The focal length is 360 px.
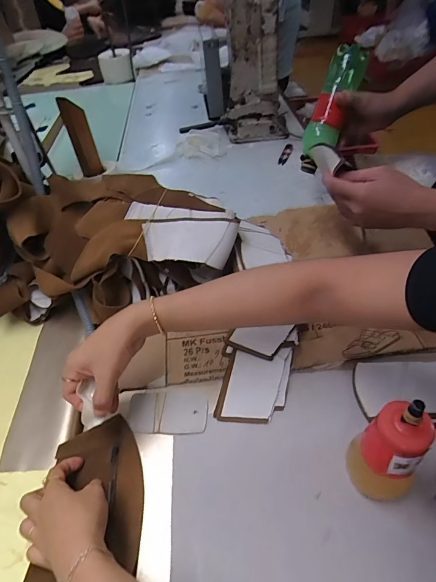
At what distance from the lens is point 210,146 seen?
0.92 metres

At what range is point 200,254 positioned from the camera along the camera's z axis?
20.41 inches

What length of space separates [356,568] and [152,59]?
6.314 ft

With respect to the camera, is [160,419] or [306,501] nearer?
[306,501]

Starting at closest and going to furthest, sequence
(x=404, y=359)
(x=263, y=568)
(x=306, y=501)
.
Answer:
(x=263, y=568), (x=306, y=501), (x=404, y=359)

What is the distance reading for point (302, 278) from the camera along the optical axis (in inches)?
14.44

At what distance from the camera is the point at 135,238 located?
0.53 m

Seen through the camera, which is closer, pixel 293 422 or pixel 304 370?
pixel 293 422

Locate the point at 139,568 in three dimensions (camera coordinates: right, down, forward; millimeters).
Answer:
(-79, 278, 360)

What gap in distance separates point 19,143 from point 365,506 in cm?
65.5

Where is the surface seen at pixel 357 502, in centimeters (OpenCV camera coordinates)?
(14.9, 22.5, 38.2)

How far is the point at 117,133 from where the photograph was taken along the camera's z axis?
4.455ft

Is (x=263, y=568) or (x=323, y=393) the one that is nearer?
(x=263, y=568)

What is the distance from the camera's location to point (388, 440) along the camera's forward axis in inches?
12.31

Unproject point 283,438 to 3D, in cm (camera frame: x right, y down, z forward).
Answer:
(8.0, 18.0, 43.9)

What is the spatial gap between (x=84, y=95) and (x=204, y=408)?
4.107 feet

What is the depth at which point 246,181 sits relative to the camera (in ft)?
2.67

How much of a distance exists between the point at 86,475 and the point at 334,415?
0.31m

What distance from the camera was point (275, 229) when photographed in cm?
66.7

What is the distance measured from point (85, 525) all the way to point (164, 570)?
0.10 metres

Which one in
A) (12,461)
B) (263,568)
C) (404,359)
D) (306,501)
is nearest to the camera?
(263,568)

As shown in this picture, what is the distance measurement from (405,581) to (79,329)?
497mm

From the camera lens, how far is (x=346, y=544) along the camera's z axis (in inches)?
14.15
